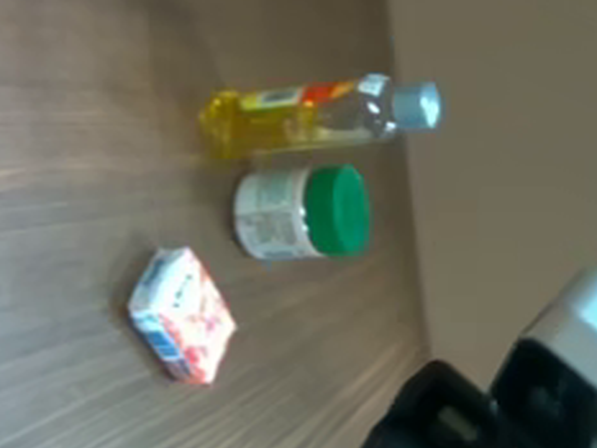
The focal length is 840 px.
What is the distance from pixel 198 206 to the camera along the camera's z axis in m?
0.60

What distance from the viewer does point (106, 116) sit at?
1.722ft

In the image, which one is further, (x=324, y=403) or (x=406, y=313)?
(x=406, y=313)

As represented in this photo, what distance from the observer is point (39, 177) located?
1.549 feet

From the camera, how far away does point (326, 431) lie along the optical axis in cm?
74.0

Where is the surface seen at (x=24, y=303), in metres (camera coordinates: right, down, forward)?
(-0.134, 0.041, 0.453)

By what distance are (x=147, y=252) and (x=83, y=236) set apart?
2.22 inches

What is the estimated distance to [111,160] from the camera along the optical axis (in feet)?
1.72

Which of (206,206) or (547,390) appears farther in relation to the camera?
(206,206)

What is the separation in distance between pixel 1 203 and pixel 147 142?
12.7 cm

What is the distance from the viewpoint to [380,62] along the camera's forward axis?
37.10 inches

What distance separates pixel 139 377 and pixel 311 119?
0.20 metres

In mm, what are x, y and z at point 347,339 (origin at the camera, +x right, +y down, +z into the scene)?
(48, 110, 796)

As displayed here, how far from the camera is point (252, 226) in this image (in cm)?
63.1

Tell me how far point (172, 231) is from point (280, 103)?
0.374 ft

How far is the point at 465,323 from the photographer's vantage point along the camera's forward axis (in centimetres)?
99.0

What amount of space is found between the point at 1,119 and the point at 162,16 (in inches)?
6.51

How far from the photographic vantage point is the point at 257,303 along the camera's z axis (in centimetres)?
65.6

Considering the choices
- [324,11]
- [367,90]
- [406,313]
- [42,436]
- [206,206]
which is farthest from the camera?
[406,313]

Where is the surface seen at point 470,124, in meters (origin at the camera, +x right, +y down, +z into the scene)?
(0.199, -0.116, 0.955)

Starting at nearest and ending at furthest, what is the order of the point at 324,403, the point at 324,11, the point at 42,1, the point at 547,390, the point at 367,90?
the point at 547,390 < the point at 42,1 < the point at 367,90 < the point at 324,403 < the point at 324,11

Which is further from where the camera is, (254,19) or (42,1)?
(254,19)

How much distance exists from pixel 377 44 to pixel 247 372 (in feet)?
1.48
